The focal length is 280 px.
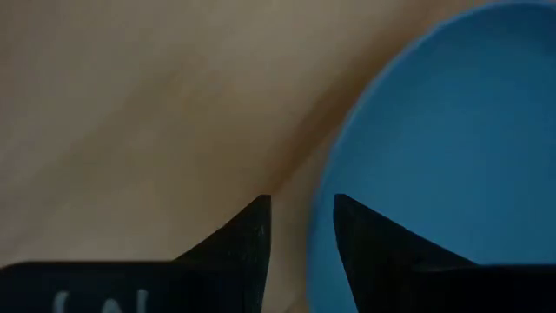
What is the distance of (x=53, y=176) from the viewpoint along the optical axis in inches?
4.05

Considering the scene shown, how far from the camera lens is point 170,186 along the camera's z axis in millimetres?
116

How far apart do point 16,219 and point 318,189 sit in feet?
0.393

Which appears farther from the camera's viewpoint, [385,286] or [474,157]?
[474,157]

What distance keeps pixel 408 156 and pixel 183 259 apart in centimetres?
12.2

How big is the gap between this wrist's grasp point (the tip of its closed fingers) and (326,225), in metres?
0.031

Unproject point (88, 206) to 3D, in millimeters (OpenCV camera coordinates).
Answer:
(-75, 18, 108)

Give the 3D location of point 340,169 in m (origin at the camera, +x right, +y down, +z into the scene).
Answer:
(0.029, 0.005, 0.134)

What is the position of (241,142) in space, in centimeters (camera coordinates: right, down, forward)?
(-1.6, -0.7, 12.2)

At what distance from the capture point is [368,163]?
0.138 m

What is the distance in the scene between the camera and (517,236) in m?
0.171

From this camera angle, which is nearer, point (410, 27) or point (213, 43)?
point (213, 43)

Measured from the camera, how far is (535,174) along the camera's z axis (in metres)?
0.167

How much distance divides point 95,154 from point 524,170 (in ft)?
0.731

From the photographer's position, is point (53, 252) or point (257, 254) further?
point (53, 252)

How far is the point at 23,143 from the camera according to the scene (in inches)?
3.85

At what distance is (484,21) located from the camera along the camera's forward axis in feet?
0.441

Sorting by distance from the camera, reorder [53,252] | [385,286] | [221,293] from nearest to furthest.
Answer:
[221,293] < [385,286] < [53,252]

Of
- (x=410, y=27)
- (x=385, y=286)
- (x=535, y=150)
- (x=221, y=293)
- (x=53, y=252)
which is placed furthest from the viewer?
(x=535, y=150)

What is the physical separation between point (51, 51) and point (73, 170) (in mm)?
42

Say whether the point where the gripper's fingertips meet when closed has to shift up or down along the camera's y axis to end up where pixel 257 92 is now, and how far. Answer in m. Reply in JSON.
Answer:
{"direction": "up", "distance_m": 0.047}

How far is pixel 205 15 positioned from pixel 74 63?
0.050 meters

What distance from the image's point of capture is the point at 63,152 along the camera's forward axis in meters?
0.102

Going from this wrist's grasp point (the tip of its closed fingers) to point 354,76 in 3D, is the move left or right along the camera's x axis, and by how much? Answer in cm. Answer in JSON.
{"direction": "right", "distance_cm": 2.5}

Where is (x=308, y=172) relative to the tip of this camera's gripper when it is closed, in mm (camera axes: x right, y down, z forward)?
(4, -13, 25)

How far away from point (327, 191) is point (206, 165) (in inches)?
2.25

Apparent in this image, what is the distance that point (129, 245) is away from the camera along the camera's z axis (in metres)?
0.116
